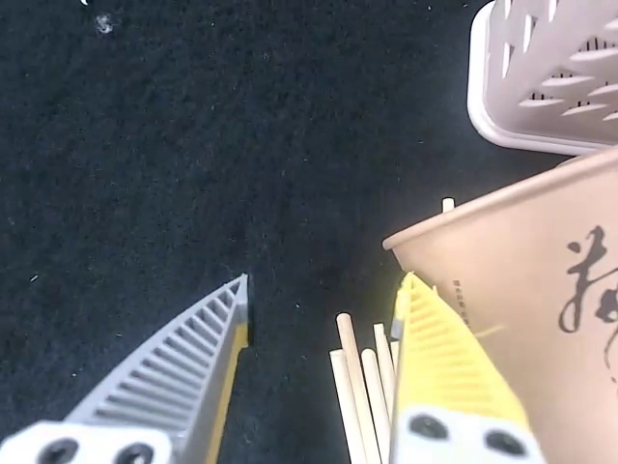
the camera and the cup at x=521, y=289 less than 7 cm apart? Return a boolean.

False

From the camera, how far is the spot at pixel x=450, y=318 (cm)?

10.9 cm

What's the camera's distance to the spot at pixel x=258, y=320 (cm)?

17.2 cm

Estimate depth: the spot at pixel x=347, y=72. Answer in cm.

19.7 cm

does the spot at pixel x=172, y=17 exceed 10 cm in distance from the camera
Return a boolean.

True

